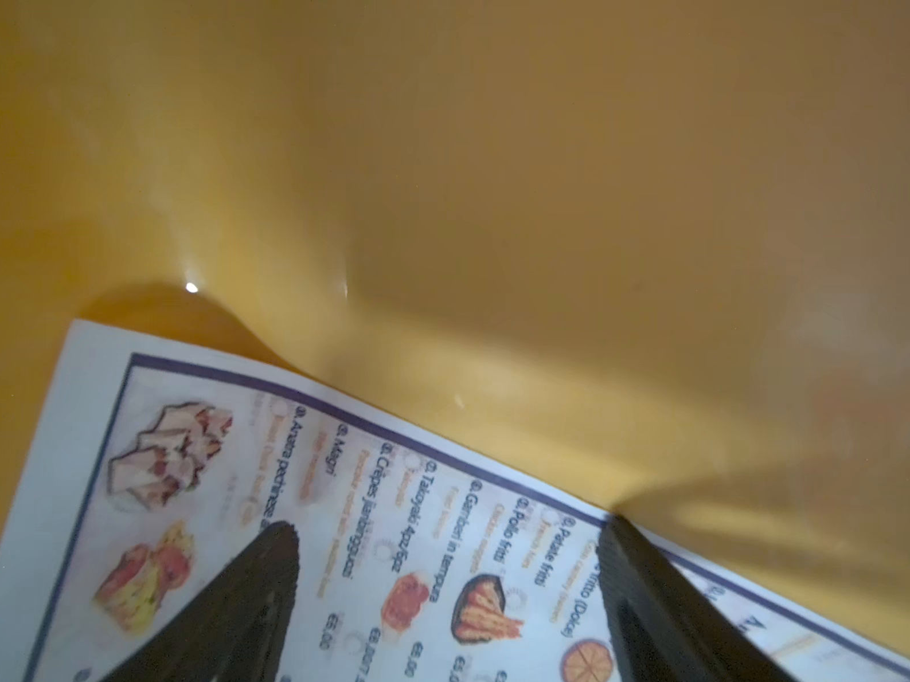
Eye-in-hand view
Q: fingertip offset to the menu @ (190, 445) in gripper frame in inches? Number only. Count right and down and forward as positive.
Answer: -2.5, -0.9, +0.4
